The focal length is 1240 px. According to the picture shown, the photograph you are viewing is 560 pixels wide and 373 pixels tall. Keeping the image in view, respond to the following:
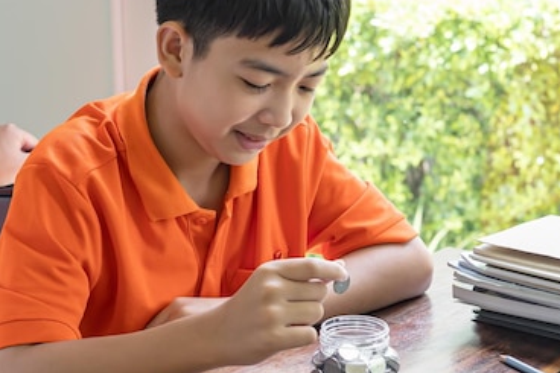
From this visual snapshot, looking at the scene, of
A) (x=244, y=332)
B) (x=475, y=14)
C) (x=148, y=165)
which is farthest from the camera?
(x=475, y=14)

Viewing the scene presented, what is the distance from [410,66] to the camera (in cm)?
247

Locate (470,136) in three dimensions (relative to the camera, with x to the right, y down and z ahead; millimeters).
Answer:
(377, -99, 2458)

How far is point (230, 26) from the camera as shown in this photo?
1.48 meters

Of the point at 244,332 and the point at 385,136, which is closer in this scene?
the point at 244,332

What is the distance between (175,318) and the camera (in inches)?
58.5

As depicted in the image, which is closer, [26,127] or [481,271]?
[481,271]

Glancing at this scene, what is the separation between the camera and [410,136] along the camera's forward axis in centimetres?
251

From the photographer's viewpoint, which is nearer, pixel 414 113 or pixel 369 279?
pixel 369 279

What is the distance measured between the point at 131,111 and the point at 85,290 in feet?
0.86

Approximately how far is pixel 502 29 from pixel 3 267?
1.28m

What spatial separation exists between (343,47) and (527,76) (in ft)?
1.21

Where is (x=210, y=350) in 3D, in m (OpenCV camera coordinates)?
(-0.07, 0.17, 1.31)

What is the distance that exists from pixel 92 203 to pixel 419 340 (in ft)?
1.41

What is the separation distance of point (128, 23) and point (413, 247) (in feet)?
2.99

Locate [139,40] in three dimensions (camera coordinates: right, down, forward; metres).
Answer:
(-0.27, -0.28, 2.37)

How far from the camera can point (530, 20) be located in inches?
91.6

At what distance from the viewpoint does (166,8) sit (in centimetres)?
158

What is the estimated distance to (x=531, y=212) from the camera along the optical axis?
243 centimetres

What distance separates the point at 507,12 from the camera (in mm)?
2331

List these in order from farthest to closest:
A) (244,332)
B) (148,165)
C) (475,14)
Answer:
(475,14)
(148,165)
(244,332)

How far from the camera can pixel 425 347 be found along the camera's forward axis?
58.2 inches

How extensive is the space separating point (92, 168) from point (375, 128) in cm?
111
